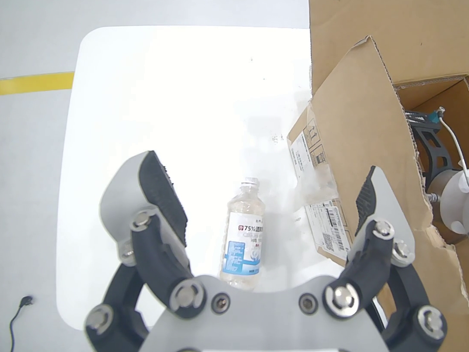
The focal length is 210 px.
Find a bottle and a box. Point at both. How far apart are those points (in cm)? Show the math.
Bottle: pixel (240, 258), depth: about 32.7 cm
Box: pixel (353, 125), depth: about 21.0 cm
Gap across the image: about 23.3 cm
Depth gap = 32.7 - 21.0 = 11.7 cm
Distance = sqrt(gap across the image^2 + depth gap^2) = sqrt(23.3^2 + 11.7^2) = 26.1 cm
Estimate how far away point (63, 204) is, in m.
0.355
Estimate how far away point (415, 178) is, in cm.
15.3
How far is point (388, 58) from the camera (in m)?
0.281
